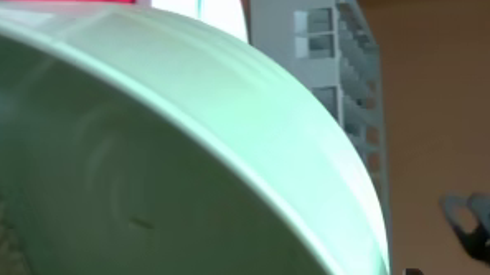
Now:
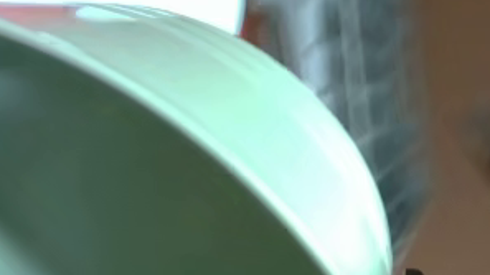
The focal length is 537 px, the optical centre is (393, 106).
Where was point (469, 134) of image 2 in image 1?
[429, 223]
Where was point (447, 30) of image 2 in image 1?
[412, 123]
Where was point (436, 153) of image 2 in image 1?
[397, 241]
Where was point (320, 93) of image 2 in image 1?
hidden
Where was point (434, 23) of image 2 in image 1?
[400, 116]
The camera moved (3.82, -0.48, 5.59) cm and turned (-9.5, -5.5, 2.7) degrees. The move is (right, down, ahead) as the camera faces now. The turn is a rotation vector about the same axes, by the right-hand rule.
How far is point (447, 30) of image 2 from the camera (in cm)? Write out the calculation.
In image 1: (412, 123)
Lens distortion: small
Corrected for the turn = (412, 123) rotated by (9.5, 5.5, -2.7) degrees = (463, 31)
Shift in x = 463 − 447 = 16 px
Pixels from centre = 463 − 393 = 70 px
Depth = (focal length × move right − pixels from centre × move ahead) / shift = (537 × 3.82 − 70 × 5.59) / 16 = (2051.34 − 391.3) / 16 = 1660.04 / 16 = 103.8 cm
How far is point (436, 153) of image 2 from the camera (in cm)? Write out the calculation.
In image 1: (397, 241)
Lens distortion: small
Corrected for the turn = (397, 241) rotated by (9.5, 5.5, -2.7) degrees = (452, 148)
Shift in x = 452 − 436 = 16 px
Pixels from centre = 452 − 393 = 59 px
Depth = (focal length × move right − pixels from centre × move ahead) / shift = (537 × 3.82 − 59 × 5.59) / 16 = (2051.34 − 329.81) / 16 = 1721.53 / 16 = 107.6 cm
